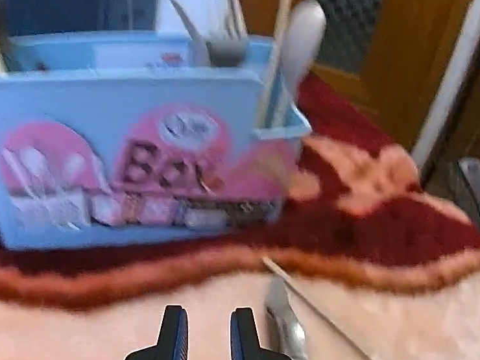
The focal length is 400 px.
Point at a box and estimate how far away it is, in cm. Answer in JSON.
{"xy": [108, 141], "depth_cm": 18.9}
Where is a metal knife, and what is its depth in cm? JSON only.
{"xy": [287, 333], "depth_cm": 19.3}
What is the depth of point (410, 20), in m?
1.19
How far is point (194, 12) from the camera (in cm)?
145.5
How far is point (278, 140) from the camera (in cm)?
22.5
